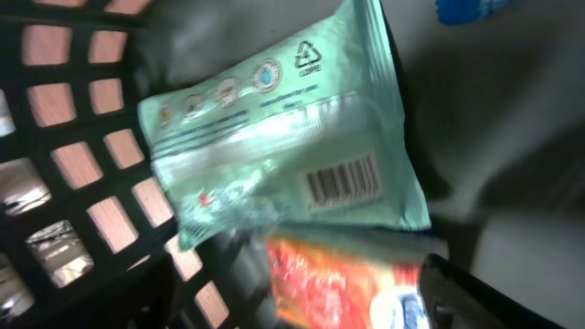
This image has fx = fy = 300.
Q: Tell me how the hand must move, in its own frame, to be at the barcode. Reply in plain English.
A: 0.019 metres right, 0.015 metres up and 0.030 metres forward from the fingertips.
